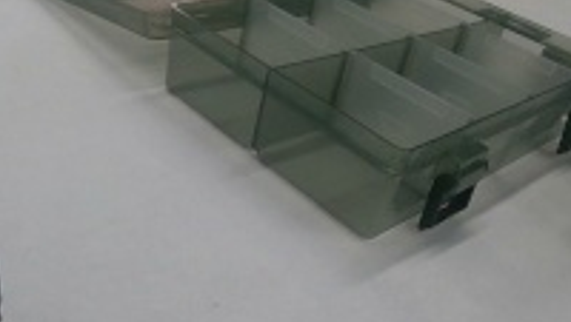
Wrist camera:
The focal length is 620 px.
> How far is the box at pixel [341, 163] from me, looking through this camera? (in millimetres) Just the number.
224
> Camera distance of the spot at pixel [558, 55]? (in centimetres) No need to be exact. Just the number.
35
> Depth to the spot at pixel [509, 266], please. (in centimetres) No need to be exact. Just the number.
24
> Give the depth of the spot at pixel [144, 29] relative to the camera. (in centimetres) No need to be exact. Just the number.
29
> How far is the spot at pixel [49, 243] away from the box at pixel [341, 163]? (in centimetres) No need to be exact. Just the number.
10
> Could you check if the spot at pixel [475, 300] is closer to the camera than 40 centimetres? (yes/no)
Yes
